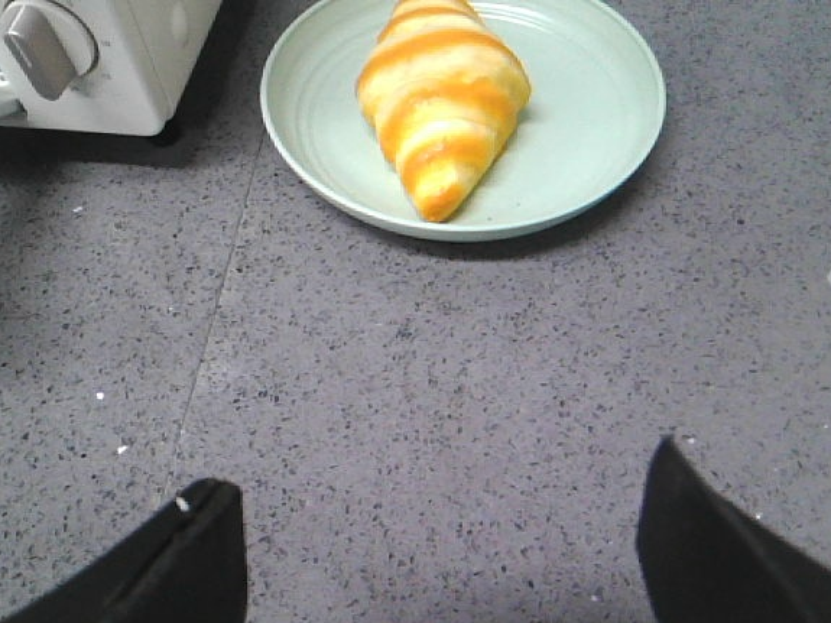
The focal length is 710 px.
The Euclidean distance from the gripper fingertips to the bread seen at (442,87) is 0.249 metres.
Relative to where the gripper currently aims, the plate seen at (590,123) lies 0.080 metres to the right and 0.042 metres up.
The gripper's remaining advance to be level with the plate seen at (590,123) is 0.280 metres.
